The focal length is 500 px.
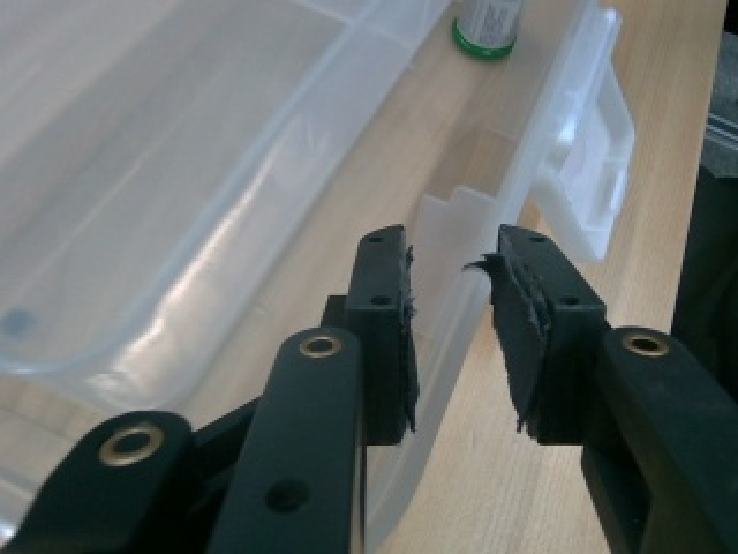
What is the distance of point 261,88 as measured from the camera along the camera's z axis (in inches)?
10.50

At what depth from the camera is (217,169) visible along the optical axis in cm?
24.3

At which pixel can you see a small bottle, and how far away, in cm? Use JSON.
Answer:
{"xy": [487, 24], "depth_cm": 26.4}

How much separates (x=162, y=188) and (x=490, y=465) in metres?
0.19

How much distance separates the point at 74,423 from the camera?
19.0 centimetres

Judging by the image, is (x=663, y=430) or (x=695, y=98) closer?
(x=663, y=430)

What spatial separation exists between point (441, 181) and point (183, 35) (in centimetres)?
16.4

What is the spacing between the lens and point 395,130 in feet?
0.85

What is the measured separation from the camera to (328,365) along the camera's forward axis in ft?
0.23

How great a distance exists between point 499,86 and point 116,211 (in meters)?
0.21

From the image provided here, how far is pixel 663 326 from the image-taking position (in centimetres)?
21.6

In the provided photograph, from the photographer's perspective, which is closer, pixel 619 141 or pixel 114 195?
pixel 619 141

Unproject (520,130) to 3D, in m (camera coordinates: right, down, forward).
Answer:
(0.082, -0.079, 0.263)

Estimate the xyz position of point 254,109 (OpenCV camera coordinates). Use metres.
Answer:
(-0.057, -0.085, 0.260)

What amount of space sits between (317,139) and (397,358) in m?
0.20

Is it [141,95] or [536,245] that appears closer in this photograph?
[536,245]

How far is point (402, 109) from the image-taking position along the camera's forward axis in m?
0.27

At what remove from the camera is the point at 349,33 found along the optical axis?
0.29 meters
